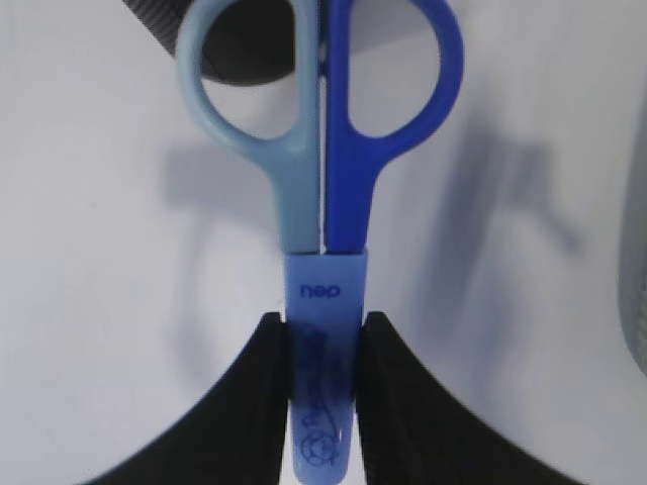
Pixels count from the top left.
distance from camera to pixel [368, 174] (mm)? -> 97 mm
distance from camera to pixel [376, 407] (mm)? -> 90 mm
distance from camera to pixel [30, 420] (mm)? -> 199 mm
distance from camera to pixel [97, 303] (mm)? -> 200 mm
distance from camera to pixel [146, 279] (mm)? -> 199 mm
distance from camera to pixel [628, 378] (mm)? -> 197 mm
